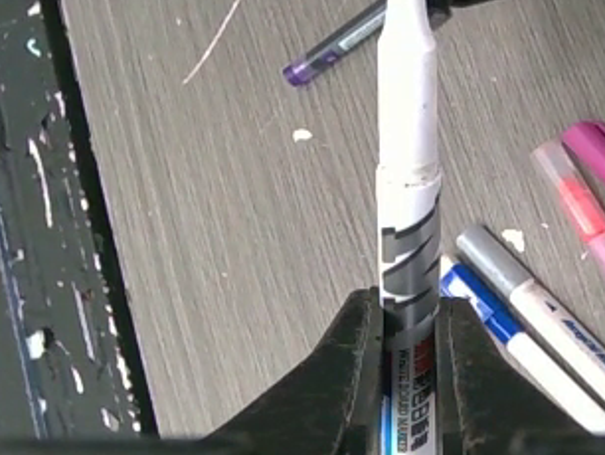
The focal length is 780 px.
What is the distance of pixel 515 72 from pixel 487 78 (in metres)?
0.011

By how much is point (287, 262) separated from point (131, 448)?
1.007 feet

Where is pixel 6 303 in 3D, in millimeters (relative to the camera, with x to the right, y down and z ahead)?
(-151, 39, 430)

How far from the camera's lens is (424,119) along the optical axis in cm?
10.5

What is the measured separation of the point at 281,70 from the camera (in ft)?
1.152

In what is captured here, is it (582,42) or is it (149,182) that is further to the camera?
(149,182)

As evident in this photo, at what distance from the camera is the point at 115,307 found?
1.295 feet

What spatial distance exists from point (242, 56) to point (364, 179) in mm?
87

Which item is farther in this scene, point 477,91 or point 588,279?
point 477,91

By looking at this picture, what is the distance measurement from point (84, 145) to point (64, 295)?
0.077 meters

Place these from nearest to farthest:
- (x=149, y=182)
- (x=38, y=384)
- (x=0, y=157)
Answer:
(x=149, y=182), (x=38, y=384), (x=0, y=157)

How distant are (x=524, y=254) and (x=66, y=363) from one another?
0.786ft

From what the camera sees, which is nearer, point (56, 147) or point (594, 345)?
point (594, 345)

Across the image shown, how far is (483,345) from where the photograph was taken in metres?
0.110

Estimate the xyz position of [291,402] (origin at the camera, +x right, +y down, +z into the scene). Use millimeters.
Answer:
(-1, 20, 92)

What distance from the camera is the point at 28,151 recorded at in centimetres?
43.2

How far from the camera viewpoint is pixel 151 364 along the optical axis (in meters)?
0.379

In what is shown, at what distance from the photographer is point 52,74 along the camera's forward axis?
1.401 ft

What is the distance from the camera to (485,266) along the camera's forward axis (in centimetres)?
28.4

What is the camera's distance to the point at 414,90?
0.338 feet

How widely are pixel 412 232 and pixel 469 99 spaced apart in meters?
0.201

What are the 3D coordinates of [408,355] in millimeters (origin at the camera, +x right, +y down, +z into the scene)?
(17, 21, 125)

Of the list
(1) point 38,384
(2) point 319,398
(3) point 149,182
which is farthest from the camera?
(1) point 38,384
